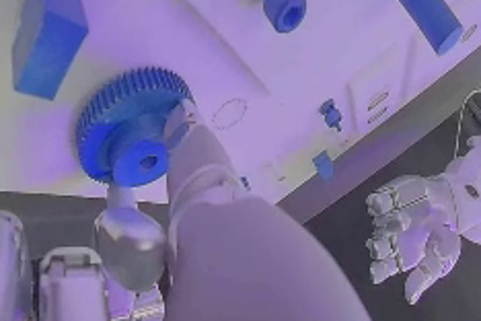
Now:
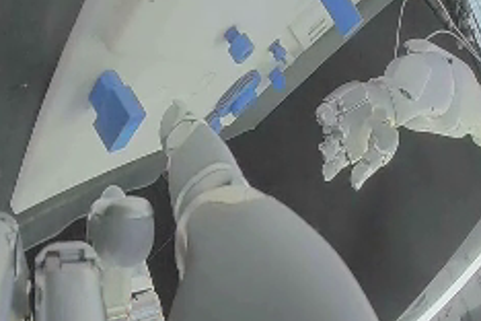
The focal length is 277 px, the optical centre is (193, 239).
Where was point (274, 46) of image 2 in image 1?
[327, 107]
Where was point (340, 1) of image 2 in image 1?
out of view
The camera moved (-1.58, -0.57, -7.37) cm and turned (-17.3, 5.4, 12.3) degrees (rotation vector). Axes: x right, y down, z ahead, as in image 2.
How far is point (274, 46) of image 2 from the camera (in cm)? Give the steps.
Same point in image 1: (327, 107)
Lens distortion: too large to triangulate
Depth by eye: about 23.6 cm
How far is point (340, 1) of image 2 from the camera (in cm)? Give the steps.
Same point in image 1: out of view, so can't triangulate
Depth by eye: about 12.1 cm
